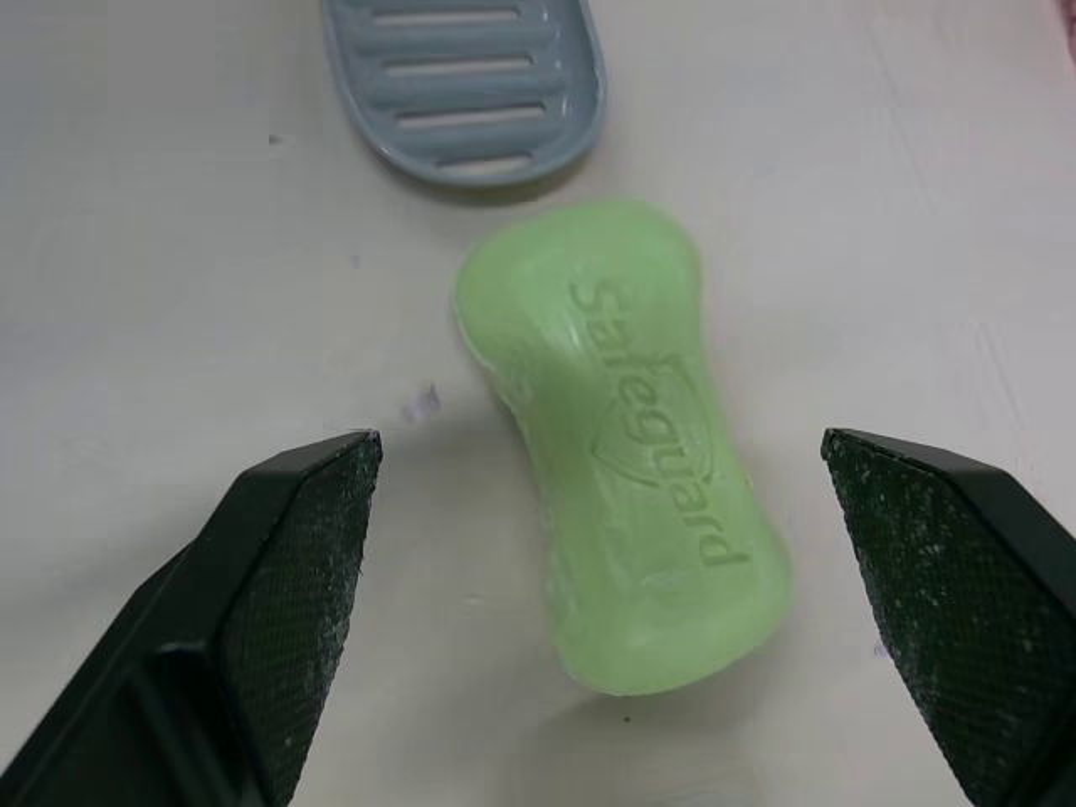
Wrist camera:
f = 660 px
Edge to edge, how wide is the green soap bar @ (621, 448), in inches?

~1.5 in

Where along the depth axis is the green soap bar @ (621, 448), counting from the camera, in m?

~0.118 m

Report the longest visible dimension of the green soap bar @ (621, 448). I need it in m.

~0.091 m

